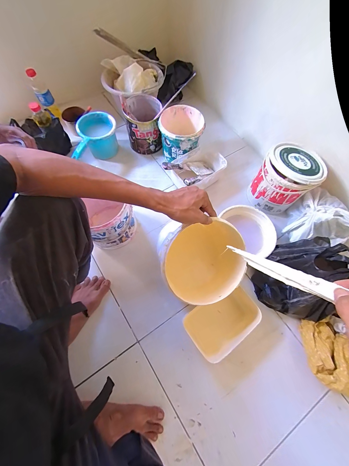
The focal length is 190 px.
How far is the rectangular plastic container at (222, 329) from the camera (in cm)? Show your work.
Edge pixels: (194, 345), (251, 299)
Physical span ≈ 21.5 cm
Apparent span = sqrt((251 - 194)^2 + (345 - 299)^2) = 73 px
Distance from the camera = focal length * physical span / apparent span = 190 * 21.5 / 73 = 56.0 cm
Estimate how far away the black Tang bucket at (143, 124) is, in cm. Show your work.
Edge pixels: (139, 93), (148, 154)
Physical span ≈ 25.0 cm
Apparent span = sqrt((148 - 139)^2 + (154 - 93)^2) = 62 px
Distance from the camera = focal length * physical span / apparent span = 190 * 25.0 / 62 = 76.6 cm
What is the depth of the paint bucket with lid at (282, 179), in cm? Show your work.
Edge pixels: (249, 200), (315, 152)
Physical span ≈ 28.3 cm
Apparent span = sqrt((315 - 249)^2 + (200 - 152)^2) = 82 px
Distance from the camera = focal length * physical span / apparent span = 190 * 28.3 / 82 = 65.6 cm
